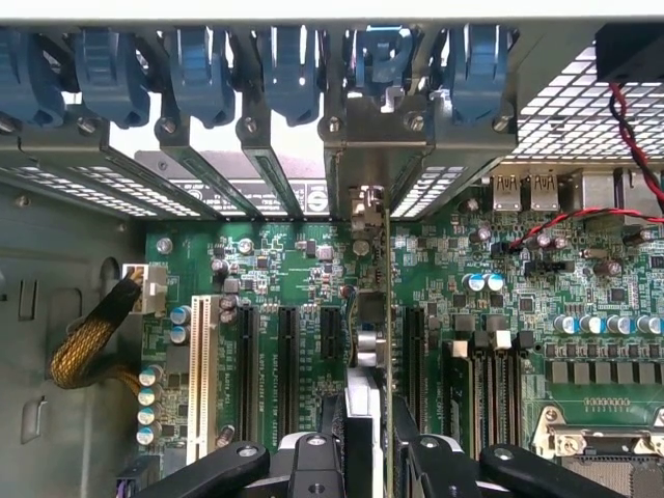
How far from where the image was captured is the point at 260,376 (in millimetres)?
203

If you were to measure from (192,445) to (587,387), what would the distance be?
0.634 ft

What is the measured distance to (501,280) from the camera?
19.7 centimetres

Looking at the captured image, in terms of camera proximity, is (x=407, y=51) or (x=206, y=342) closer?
(x=407, y=51)

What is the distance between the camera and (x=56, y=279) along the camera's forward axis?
0.509 ft

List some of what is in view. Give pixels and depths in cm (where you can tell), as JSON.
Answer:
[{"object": "motherboard", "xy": [311, 270], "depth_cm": 20.8}, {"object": "gpu", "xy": [376, 312]}]

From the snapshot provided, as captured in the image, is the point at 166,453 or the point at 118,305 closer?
the point at 118,305

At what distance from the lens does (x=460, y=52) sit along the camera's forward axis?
8.6 cm

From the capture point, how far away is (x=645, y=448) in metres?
0.195

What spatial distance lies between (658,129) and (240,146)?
141 mm

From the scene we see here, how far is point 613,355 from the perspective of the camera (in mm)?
200

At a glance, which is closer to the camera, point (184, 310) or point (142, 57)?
point (142, 57)

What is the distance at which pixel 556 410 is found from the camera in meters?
0.198

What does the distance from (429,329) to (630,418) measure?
10.7 centimetres

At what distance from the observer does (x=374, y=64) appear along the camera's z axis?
91 millimetres

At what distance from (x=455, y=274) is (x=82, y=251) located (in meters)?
0.172

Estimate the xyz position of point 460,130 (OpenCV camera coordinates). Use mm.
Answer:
(31, -30, 99)

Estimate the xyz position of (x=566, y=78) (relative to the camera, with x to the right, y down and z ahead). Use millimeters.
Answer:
(62, -46, 106)
